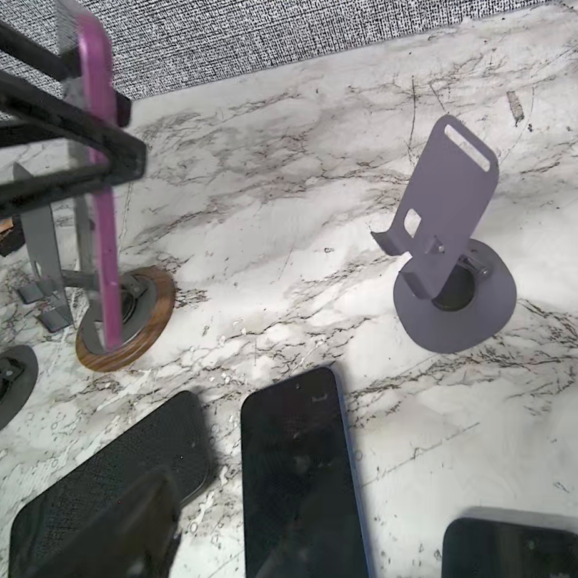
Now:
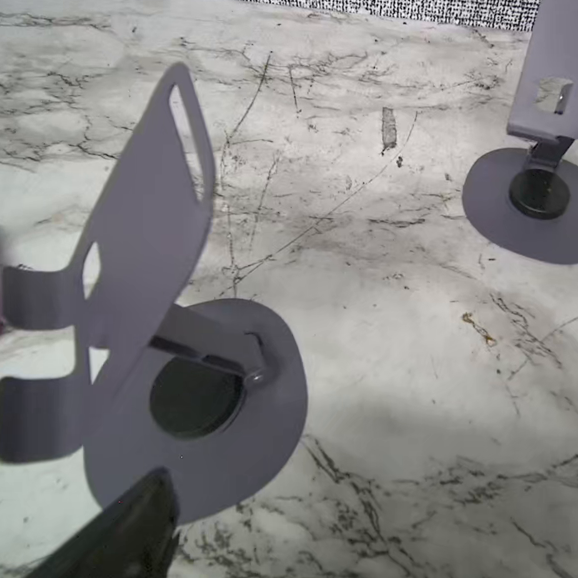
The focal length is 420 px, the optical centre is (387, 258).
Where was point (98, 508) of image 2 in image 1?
[422, 348]
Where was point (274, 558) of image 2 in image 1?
[522, 355]
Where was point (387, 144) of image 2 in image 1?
[517, 118]
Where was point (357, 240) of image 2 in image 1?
[516, 187]
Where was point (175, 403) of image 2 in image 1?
[443, 295]
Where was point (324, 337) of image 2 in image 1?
[514, 247]
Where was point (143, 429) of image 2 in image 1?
[431, 310]
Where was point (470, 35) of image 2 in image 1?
[559, 10]
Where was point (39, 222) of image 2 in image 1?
[323, 224]
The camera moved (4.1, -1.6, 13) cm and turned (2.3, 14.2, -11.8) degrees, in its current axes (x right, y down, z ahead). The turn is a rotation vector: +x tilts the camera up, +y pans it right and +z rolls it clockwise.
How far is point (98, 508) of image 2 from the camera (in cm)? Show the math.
Same point in image 1: (422, 348)
Lens distortion: small, but non-square pixels can throw off triangulation
Depth ≈ 14.5 cm
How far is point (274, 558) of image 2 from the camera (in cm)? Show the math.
Same point in image 1: (522, 355)
Lens distortion: small, but non-square pixels can throw off triangulation
Depth ≈ 13.8 cm
